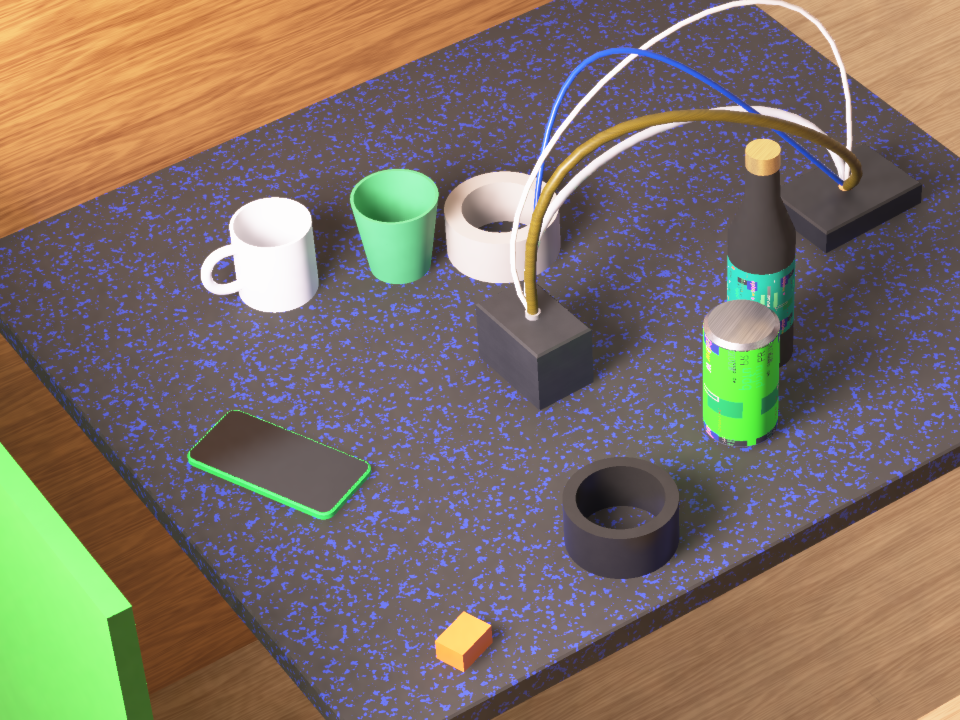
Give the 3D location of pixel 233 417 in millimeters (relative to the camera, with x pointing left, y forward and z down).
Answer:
(221, 2605, 52)

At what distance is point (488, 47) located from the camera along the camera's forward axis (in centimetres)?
301.9

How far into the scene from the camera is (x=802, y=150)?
106.60 inches

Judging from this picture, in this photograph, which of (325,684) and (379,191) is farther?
(379,191)

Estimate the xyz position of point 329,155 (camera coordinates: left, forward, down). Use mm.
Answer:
(150, 2896, -204)

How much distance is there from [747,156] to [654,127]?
0.21 m

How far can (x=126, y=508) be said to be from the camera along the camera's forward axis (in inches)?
123.33

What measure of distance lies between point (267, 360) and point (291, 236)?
0.14 meters

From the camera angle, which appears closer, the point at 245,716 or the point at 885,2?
the point at 245,716

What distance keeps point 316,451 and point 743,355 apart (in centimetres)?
39.0

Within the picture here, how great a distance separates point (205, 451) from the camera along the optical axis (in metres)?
2.57

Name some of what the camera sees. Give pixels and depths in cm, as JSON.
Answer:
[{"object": "mug", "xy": [269, 256], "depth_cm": 267.7}]

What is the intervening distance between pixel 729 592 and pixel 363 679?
109.1 cm

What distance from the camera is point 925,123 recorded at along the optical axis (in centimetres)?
403.8

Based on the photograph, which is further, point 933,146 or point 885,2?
point 885,2

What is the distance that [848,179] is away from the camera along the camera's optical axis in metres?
2.75

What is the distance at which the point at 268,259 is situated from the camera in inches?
105.47

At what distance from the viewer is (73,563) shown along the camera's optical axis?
2.07 m
